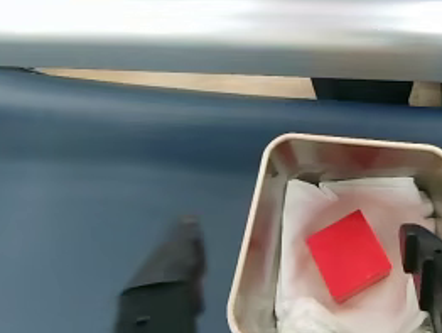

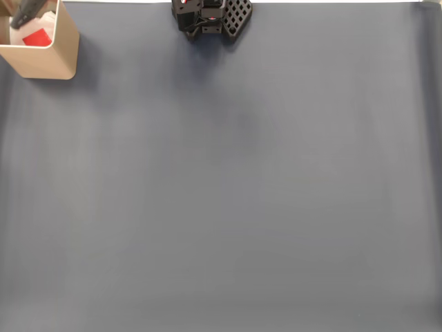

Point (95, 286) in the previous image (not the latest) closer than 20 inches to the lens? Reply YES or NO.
YES

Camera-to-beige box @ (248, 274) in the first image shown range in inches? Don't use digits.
seven inches

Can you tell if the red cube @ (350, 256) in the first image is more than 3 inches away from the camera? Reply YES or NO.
YES

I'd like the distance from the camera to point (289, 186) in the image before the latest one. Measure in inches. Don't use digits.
seven inches

